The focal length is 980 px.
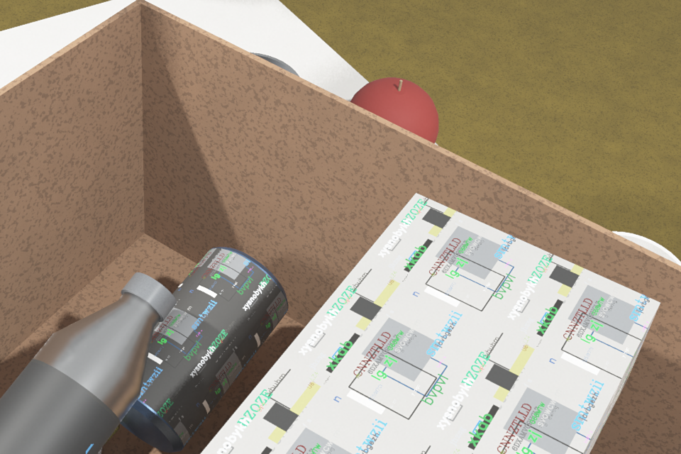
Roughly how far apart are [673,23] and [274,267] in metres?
2.330

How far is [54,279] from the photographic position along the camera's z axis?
692 mm

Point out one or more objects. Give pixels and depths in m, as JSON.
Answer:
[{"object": "bottle", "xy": [84, 377], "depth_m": 0.518}]

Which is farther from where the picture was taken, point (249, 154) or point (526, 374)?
point (249, 154)

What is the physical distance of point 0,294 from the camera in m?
0.642

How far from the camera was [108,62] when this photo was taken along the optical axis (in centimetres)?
62.5

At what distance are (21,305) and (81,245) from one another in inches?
2.40

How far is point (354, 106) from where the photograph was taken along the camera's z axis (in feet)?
1.911

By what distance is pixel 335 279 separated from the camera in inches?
26.98

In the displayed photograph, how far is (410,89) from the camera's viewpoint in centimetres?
83.6

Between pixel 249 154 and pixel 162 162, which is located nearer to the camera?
pixel 249 154

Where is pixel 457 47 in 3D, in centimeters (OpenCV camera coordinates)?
(30.1, -46.4, 252.4)

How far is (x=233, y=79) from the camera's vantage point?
62.1 centimetres

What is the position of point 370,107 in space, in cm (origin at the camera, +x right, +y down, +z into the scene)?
(2.5, -10.1, 82.5)

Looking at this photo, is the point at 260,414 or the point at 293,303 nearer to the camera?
the point at 260,414

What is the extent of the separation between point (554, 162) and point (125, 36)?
174.9 cm

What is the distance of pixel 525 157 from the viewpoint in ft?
7.412

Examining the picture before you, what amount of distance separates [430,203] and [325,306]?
91mm
